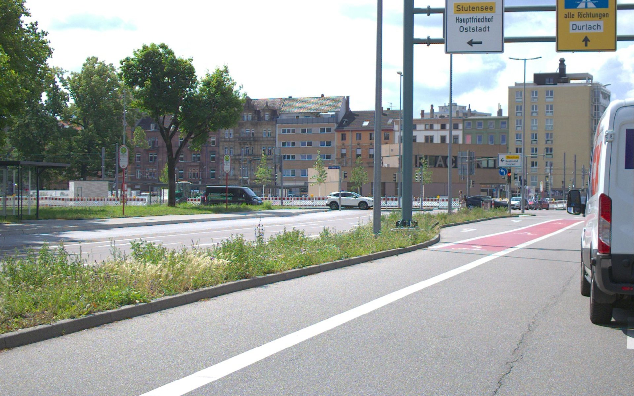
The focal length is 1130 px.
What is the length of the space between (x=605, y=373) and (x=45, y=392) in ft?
14.6

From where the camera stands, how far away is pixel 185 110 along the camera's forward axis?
73.8 meters

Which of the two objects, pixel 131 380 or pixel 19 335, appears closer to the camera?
pixel 131 380

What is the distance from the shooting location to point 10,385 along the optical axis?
26.4ft

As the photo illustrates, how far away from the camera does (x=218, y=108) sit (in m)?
74.8

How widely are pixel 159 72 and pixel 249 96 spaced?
6.63 m

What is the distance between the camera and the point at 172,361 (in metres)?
9.17

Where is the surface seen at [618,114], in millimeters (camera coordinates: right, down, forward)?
(3160, -820, 11765)

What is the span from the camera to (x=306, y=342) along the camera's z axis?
10457mm

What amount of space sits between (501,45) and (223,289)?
2136 centimetres

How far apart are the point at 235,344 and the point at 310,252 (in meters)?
9.20

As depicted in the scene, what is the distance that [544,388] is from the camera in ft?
28.2

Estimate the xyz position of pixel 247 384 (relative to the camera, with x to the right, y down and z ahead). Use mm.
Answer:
(-498, 1392, 8306)

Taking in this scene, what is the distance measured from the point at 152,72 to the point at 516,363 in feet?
218

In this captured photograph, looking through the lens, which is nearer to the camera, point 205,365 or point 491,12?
point 205,365

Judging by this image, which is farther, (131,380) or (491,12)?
(491,12)

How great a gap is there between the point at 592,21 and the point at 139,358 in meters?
26.5

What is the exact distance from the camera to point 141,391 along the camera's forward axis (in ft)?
26.1

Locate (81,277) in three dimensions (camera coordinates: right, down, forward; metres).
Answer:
(-2.69, 0.95, 13.04)

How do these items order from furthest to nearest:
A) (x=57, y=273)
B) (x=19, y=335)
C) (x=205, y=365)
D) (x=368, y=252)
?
(x=368, y=252) > (x=57, y=273) > (x=19, y=335) > (x=205, y=365)

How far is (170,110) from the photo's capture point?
75.2m

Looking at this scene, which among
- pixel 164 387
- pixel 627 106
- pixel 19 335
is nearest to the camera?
pixel 164 387

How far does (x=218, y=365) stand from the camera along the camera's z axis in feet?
29.6
